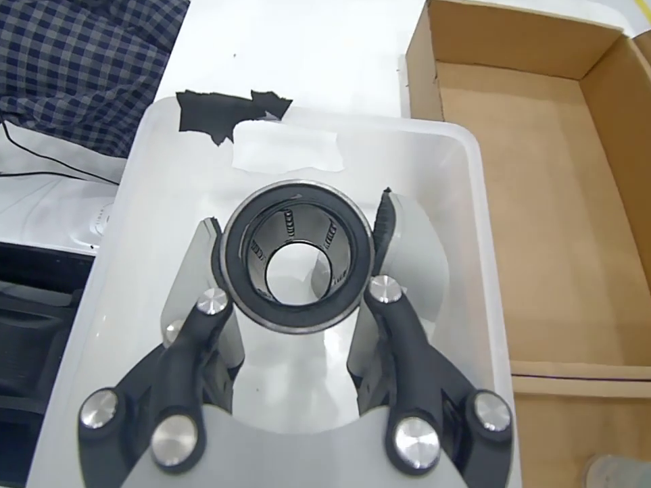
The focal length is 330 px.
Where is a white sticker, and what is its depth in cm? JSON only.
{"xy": [283, 147], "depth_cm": 21.0}
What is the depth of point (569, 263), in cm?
25.8
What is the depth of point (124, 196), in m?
0.166
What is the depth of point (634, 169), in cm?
27.6
